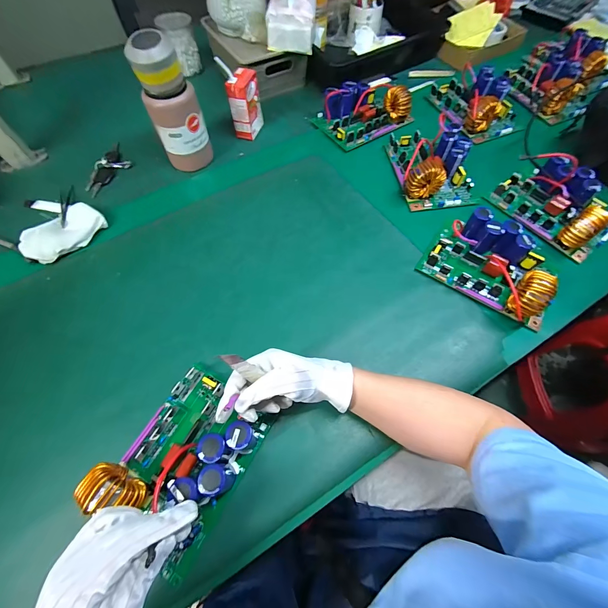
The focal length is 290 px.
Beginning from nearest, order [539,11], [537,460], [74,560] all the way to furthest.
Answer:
[74,560] < [537,460] < [539,11]

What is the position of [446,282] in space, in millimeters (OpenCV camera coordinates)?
(227, -34, 468)

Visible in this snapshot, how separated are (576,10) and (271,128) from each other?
0.966m

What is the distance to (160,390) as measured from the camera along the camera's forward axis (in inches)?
16.73

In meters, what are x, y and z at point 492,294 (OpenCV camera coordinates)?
(0.285, -0.015, 0.445)

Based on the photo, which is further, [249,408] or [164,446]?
[164,446]

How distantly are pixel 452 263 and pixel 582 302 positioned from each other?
7.73 inches

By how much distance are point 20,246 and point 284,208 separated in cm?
44.6

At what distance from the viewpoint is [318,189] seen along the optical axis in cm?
55.8

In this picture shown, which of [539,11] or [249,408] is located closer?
[249,408]

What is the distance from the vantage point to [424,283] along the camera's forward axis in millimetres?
475

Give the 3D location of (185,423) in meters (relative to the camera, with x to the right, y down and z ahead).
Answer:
(-0.150, 0.152, 0.374)

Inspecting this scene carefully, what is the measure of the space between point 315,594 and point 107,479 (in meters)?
0.345

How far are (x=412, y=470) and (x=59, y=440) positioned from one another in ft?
1.608

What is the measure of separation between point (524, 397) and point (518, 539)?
91.6cm

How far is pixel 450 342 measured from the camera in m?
0.427

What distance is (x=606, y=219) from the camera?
0.444m

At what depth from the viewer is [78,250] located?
0.506 meters

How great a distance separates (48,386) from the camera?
403 millimetres

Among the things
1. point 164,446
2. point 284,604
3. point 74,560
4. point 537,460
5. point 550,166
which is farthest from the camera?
point 550,166

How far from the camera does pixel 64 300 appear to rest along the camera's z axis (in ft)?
1.497

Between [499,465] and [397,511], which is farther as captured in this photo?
[397,511]

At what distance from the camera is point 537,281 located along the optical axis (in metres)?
0.401
